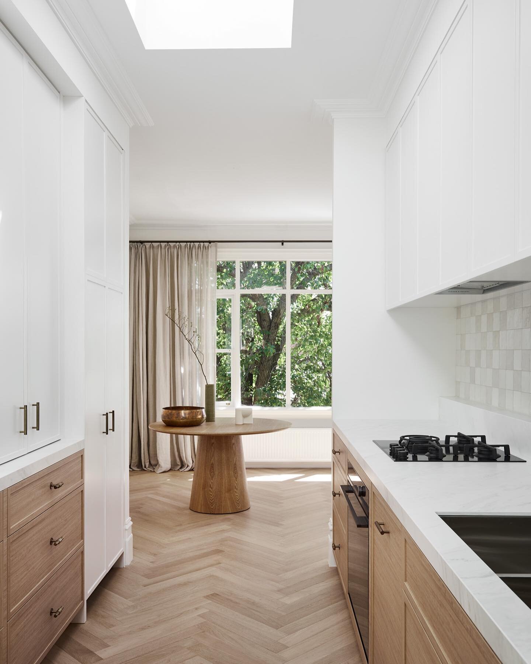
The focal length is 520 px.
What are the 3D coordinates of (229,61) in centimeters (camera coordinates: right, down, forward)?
(-18, -137, 264)

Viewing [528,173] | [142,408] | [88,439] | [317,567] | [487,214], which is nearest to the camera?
[528,173]

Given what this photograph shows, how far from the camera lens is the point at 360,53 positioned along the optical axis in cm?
260

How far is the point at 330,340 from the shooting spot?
21.4ft

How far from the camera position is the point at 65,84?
235 centimetres

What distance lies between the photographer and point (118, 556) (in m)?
3.06

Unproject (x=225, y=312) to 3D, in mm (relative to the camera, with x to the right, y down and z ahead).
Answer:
(-488, -234, 6301)

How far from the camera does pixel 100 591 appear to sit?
2.82m

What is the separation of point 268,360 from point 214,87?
379 centimetres

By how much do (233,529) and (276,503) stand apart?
783mm

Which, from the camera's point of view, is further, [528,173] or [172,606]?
[172,606]

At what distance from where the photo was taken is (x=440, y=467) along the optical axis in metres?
1.80

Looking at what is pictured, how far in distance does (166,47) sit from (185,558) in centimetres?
294

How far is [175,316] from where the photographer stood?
604 cm

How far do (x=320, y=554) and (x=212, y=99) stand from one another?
2.91 metres

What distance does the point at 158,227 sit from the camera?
6203 mm

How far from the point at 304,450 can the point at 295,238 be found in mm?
2491

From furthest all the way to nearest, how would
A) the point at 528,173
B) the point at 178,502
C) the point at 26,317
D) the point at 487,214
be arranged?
1. the point at 178,502
2. the point at 26,317
3. the point at 487,214
4. the point at 528,173

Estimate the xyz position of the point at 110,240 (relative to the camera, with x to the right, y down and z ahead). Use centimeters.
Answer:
(-87, -52, 295)

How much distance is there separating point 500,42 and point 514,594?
1387 millimetres

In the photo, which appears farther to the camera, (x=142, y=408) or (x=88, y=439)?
(x=142, y=408)

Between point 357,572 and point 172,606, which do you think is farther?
point 172,606

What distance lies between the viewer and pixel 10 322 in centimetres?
192
